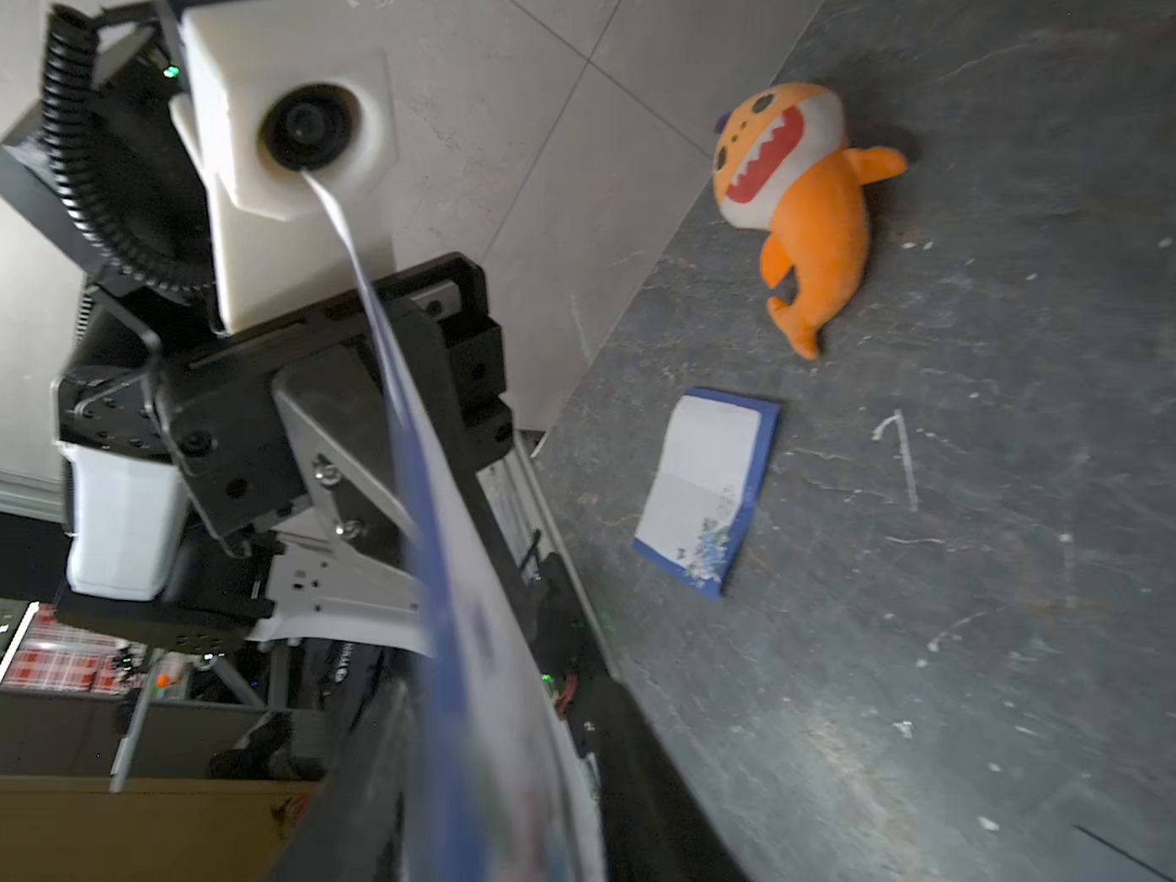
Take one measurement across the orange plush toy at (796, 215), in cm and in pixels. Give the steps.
True span ≈ 14.3 cm
Opposite edges: (714, 182), (868, 245)
Span in the image = sqrt((868 - 714)^2 + (245 - 182)^2) = 166 px
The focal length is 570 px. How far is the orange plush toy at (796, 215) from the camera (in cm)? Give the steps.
Distance from the camera = focal length * true span / span in the image = 570 * 14.3 / 166 = 49.1 cm
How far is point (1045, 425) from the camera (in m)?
0.339
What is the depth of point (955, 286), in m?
0.402
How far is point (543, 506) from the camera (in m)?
0.742
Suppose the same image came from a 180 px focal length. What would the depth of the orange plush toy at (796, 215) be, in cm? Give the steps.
Distance from the camera = focal length * true span / span in the image = 180 * 14.3 / 166 = 15.5 cm
